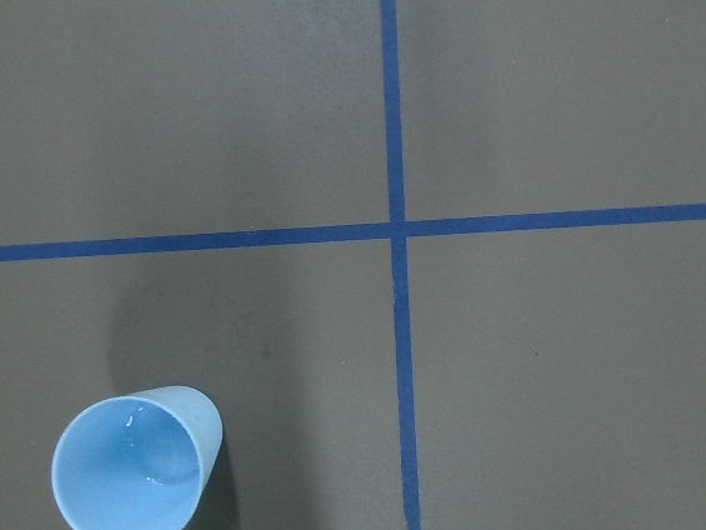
Question: From the camera, how far is point 404,386? Answer in millimeters. Format: JSON
Answer: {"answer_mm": 353}

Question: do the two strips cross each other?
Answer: yes, they do

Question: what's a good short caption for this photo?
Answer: light blue cup on a grey surface with blue lines

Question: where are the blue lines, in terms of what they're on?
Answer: the blue lines are on the grey surface.

